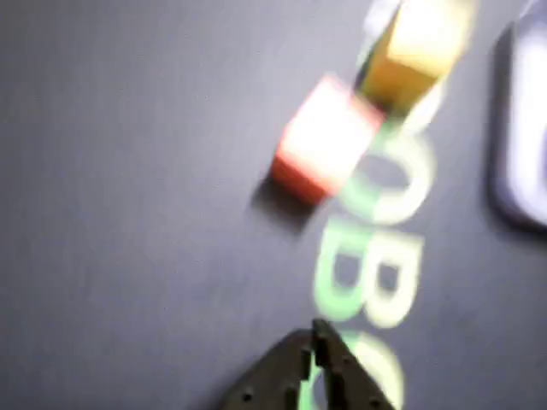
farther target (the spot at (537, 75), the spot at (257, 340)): The spot at (537, 75)
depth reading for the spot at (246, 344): 11.7 cm
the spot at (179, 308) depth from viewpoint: 11.5 cm
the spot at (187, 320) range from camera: 11.5 cm
